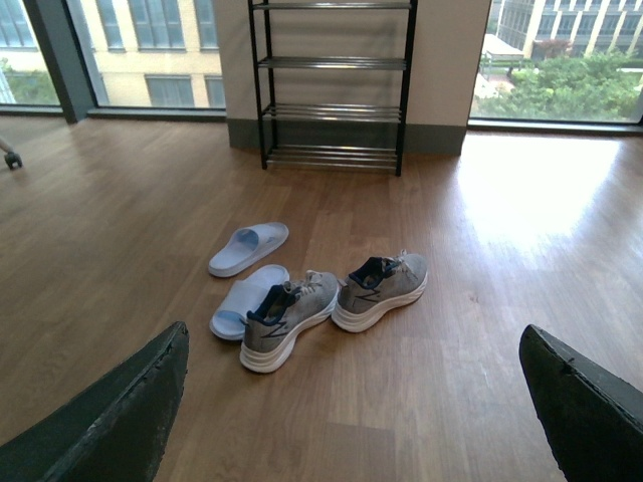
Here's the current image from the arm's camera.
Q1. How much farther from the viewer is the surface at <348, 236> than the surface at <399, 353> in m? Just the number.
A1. 0.356

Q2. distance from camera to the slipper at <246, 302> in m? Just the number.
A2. 0.788

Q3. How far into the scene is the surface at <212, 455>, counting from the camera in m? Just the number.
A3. 0.589

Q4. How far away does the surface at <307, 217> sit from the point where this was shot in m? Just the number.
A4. 1.183

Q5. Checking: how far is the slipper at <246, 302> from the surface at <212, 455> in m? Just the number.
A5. 0.282

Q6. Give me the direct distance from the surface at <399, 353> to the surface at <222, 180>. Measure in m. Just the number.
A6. 0.947

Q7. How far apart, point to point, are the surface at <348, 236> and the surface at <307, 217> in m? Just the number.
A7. 0.155

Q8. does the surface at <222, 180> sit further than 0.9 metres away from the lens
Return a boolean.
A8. true

